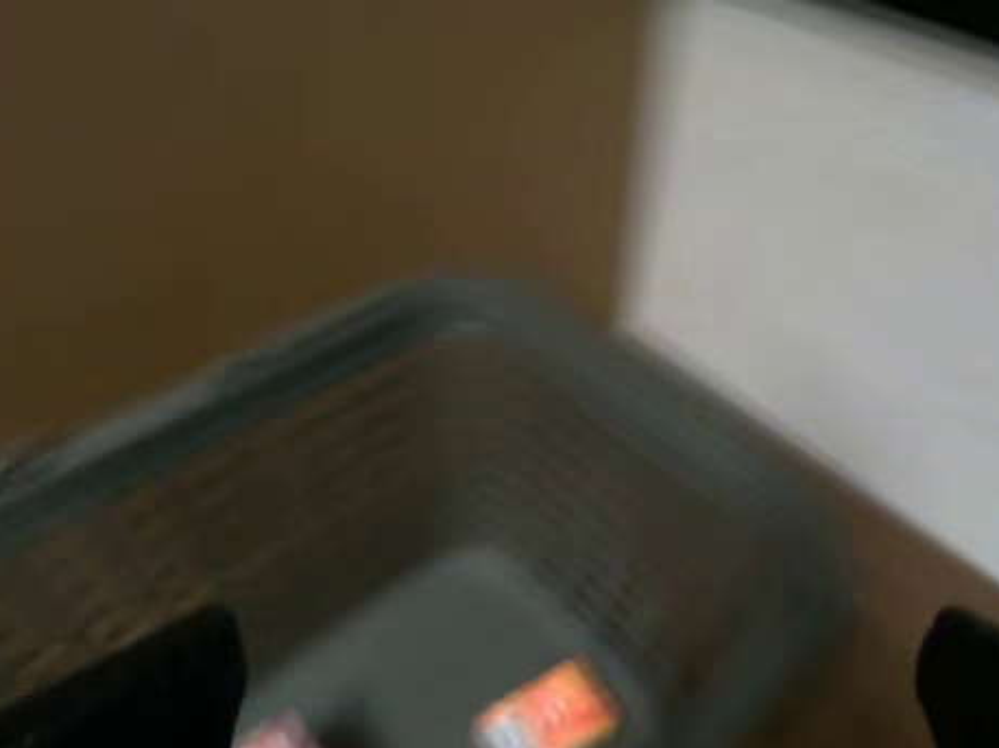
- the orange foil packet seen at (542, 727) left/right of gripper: left
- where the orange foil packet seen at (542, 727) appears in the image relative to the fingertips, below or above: below
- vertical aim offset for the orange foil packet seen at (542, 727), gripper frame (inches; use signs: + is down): +12.8
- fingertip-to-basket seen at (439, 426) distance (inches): 16.3
